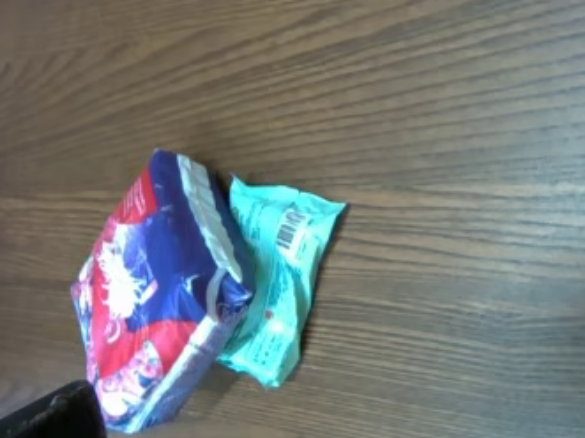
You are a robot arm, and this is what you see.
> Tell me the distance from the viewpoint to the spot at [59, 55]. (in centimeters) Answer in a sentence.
The spot at [59, 55] lies at roughly 51.7 cm from the camera.
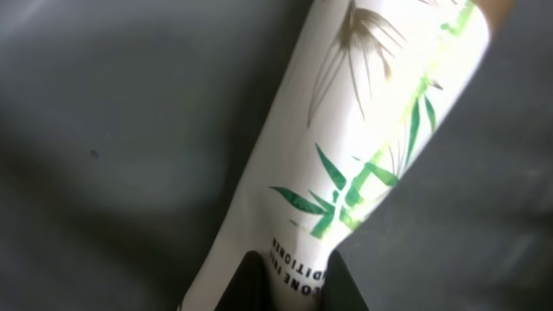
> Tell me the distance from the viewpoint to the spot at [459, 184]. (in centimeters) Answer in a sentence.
The spot at [459, 184] lies at roughly 13.2 cm from the camera.
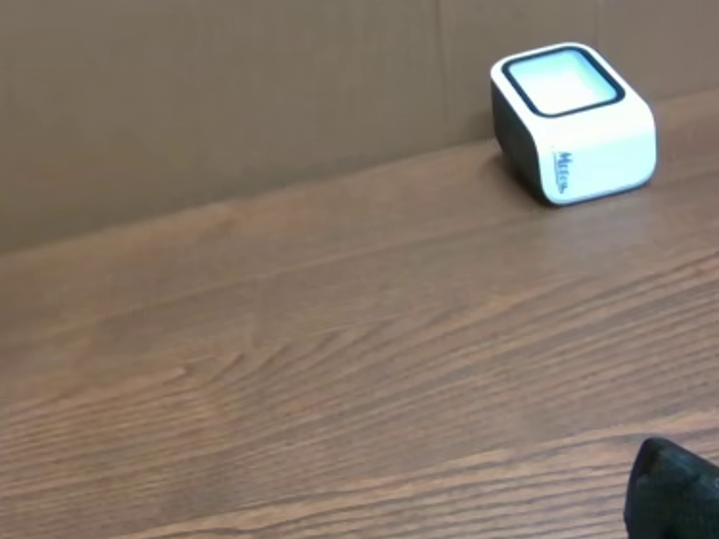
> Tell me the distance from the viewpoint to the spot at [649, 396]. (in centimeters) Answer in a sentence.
The spot at [649, 396] lies at roughly 32.5 cm from the camera.
